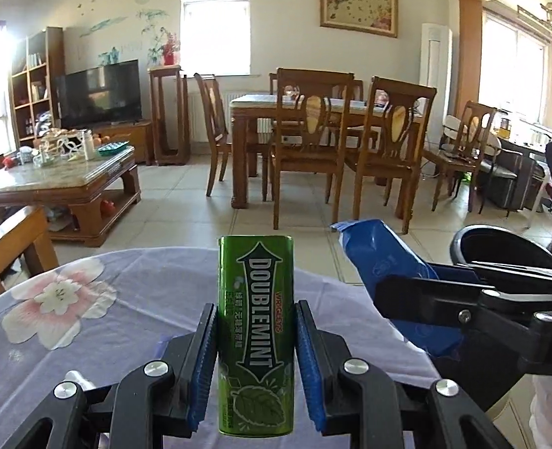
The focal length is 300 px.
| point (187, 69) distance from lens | 3.26 m |
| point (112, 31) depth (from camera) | 2.92 m |
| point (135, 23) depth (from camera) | 2.91 m |
